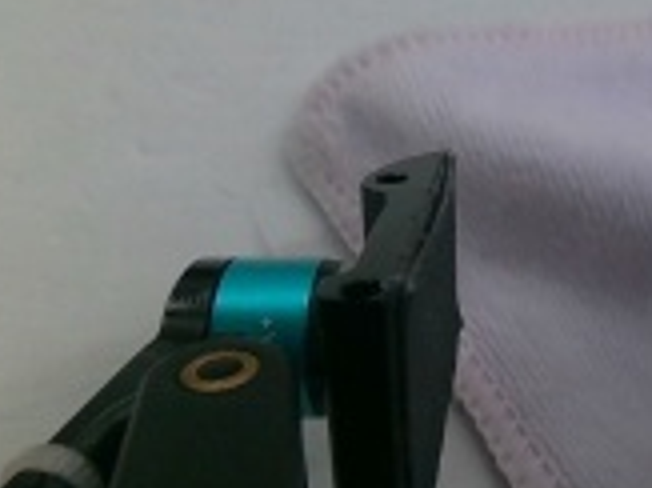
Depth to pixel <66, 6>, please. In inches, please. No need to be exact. 6 in
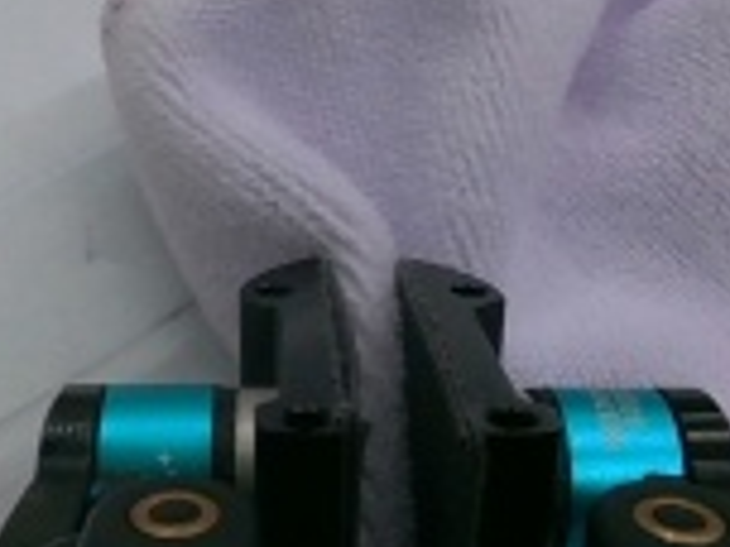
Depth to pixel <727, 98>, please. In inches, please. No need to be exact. 5 in
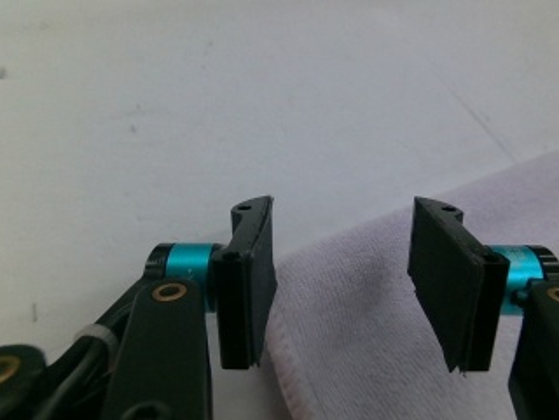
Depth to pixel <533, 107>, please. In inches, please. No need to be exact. 7 in
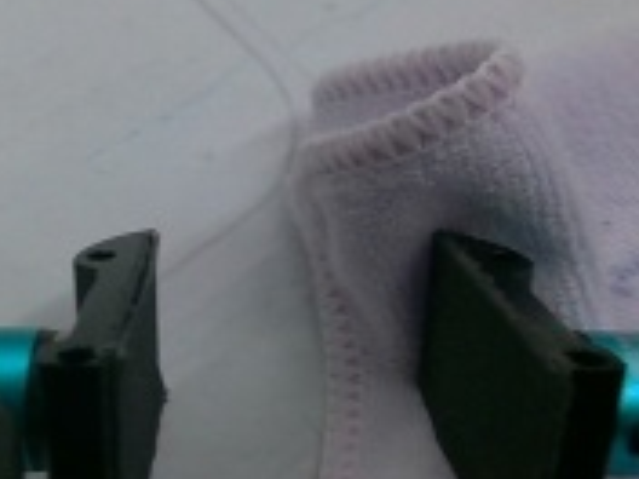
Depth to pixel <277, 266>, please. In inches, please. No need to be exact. 5 in
